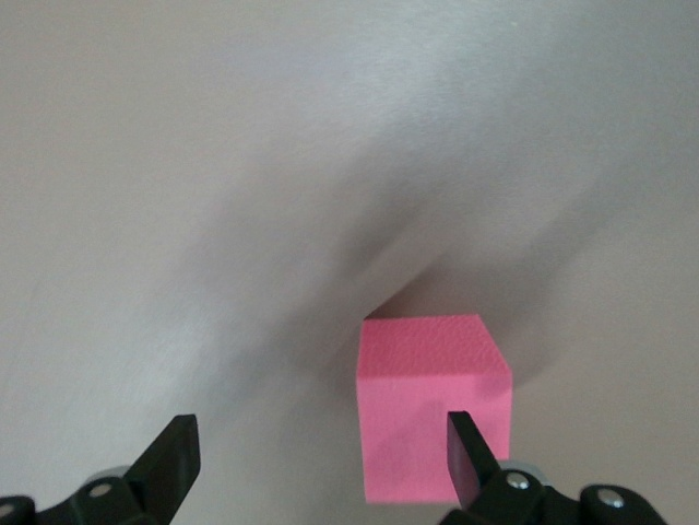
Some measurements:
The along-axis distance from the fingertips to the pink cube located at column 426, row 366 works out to 1 centimeter.
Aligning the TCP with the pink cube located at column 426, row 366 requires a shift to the right.
